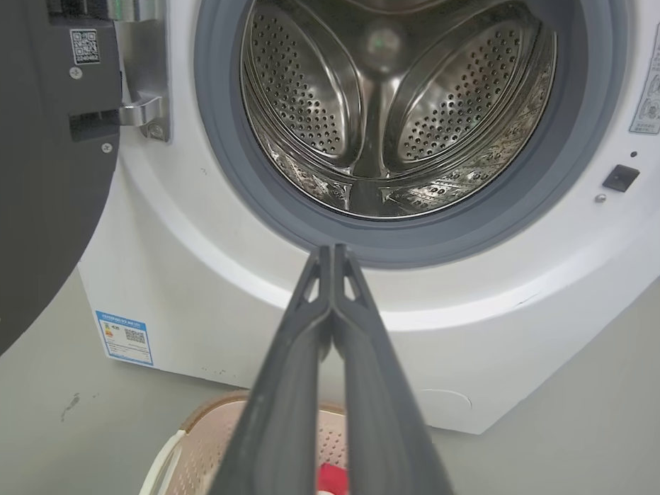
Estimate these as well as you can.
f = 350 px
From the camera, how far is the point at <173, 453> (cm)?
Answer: 35.9 centimeters.
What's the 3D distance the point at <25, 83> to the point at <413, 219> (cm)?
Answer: 36.9 centimeters.
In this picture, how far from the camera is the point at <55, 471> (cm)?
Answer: 43.8 centimeters.
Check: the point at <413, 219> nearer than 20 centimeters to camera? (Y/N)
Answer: N.
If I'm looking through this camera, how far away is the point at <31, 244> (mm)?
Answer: 253 millimeters.
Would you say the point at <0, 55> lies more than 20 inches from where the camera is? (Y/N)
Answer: N.
